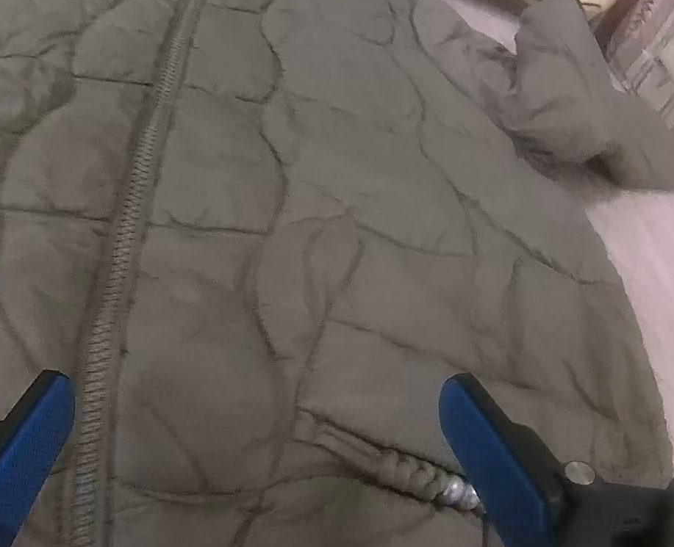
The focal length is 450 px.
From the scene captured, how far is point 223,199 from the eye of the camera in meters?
0.18

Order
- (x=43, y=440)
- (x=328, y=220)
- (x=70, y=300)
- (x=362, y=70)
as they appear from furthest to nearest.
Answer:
(x=362, y=70) → (x=328, y=220) → (x=70, y=300) → (x=43, y=440)

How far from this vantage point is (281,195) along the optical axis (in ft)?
0.62

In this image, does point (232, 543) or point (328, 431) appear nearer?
point (232, 543)

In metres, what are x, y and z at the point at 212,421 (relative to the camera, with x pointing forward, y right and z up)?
(0.130, -0.037, -0.046)

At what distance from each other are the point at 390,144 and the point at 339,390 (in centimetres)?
14.1

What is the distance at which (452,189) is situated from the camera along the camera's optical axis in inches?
8.92

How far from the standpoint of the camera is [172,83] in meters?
0.21

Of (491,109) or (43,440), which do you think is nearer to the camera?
(43,440)

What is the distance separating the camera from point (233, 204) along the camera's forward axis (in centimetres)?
17.8

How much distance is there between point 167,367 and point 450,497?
107 mm

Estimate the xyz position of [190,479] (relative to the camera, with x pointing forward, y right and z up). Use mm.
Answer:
(119, -41, -62)

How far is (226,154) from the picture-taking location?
0.19m

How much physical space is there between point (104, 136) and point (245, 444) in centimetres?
14.3

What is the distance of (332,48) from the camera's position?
0.28 metres

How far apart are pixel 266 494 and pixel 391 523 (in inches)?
1.68

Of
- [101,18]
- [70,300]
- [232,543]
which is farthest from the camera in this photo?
[101,18]

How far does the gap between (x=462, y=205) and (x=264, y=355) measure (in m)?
0.13

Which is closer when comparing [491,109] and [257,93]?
[257,93]

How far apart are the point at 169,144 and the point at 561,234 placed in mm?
208

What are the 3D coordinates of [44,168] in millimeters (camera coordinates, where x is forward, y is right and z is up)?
(153, -119, 43)

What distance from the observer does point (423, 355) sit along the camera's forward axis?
0.17m

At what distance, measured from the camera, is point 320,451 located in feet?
0.45
